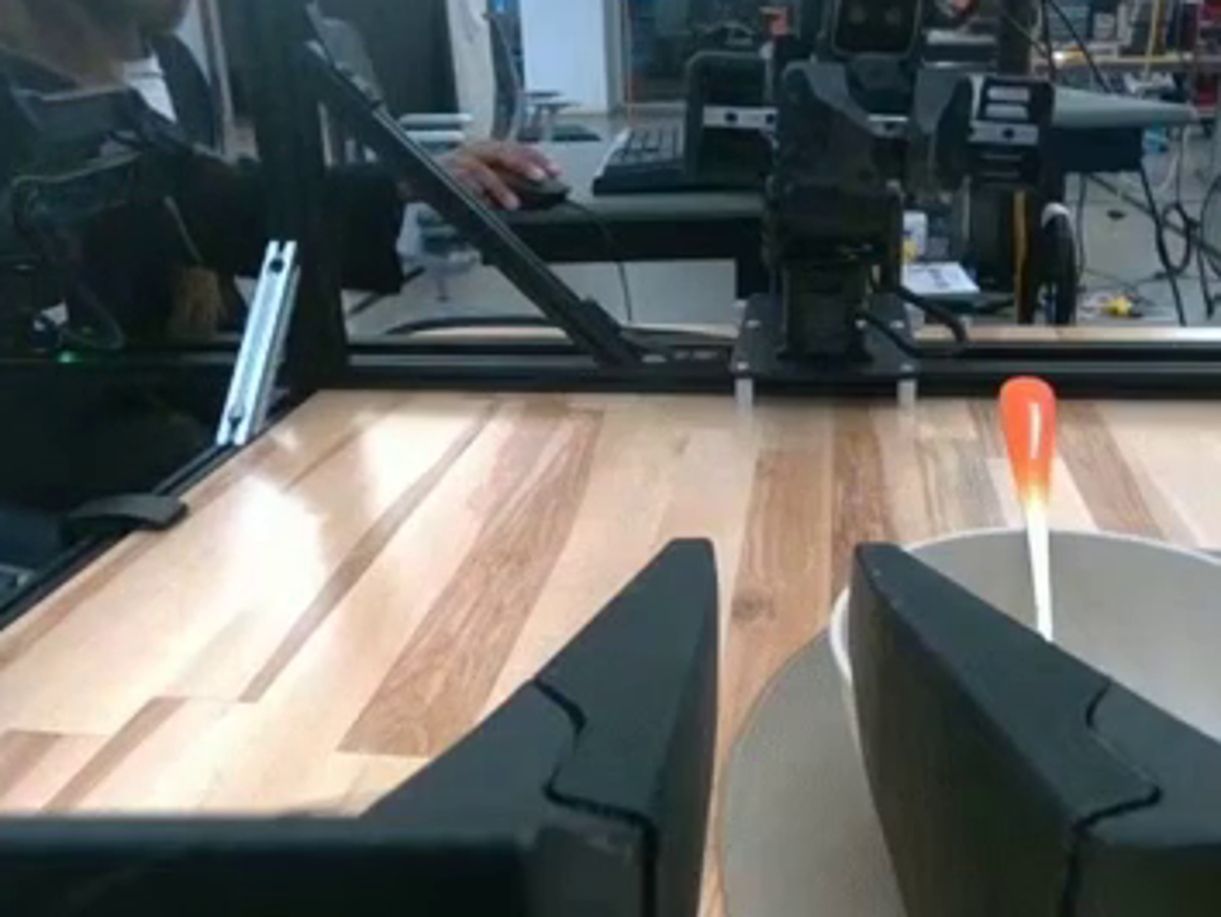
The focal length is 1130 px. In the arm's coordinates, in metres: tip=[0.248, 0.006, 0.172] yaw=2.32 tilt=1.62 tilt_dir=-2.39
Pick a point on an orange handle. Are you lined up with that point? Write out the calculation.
Orange handle: pixel (1026, 394)
Going straight down, the gripper lands: below the image
Error right in the image ≈ 0.115 m
Error up in the image ≈ 0.306 m
Image right, in the arm's axes = (cos(yaw), sin(yaw)) = (cos(2.32), sin(2.32)) = (-0.681, 0.732)
Image up, in the arm's axes = (-sin(yaw), cos(yaw)) = (-0.732, -0.681)
Move = error right · image right + error up · image up = 0.115 · (-0.681, 0.732) + 0.306 · (-0.732, -0.681) = (-0.302, -0.124) m
Goal = tip + move = (0.248, 0.006) + (-0.302, -0.124) = (-0.054, -0.118) m
Length of the move = √((-0.302)² + (-0.124)²) = 0.326 m
Lined up (within 0.02 m)? 0.326 ≥ 0.02, so no
